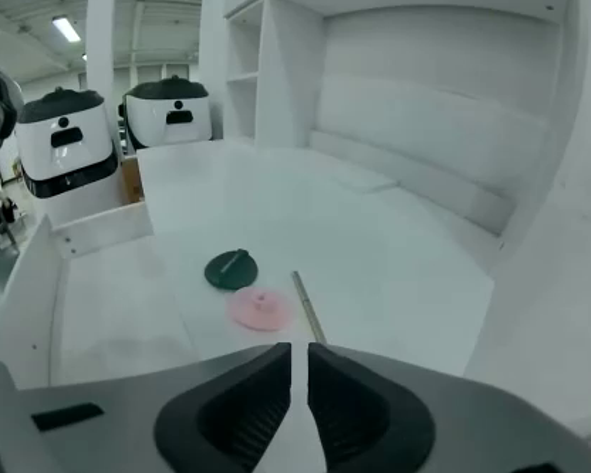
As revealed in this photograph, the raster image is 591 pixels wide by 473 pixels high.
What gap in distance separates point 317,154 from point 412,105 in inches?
13.63

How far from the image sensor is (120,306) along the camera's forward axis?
296mm

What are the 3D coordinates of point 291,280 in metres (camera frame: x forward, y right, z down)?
(0.225, -0.004, 0.047)

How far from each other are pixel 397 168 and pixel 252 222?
0.459 metres

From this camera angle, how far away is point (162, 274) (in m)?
0.371

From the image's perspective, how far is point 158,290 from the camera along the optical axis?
33.9cm

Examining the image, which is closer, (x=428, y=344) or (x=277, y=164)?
(x=428, y=344)

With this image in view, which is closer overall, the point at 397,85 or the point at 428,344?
the point at 428,344

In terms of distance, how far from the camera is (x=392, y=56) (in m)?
0.461

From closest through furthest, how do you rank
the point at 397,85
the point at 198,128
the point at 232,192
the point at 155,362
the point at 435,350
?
the point at 435,350
the point at 155,362
the point at 232,192
the point at 397,85
the point at 198,128

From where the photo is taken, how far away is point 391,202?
445 mm

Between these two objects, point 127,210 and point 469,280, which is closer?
point 469,280

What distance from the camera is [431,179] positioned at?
0.490 metres

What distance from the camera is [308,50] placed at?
0.588 metres

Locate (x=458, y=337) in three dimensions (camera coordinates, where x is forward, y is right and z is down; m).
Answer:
(0.177, 0.167, 0.104)

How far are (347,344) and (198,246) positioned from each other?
0.202m

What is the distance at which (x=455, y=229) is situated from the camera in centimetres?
38.2

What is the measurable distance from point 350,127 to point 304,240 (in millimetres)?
540

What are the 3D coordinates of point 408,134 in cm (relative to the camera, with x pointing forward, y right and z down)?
(51.0, 30.6, -27.8)

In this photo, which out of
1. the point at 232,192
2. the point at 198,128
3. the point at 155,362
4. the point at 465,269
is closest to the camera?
the point at 155,362

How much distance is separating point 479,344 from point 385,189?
0.413m

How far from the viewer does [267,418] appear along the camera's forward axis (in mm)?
82

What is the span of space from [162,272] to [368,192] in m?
0.472
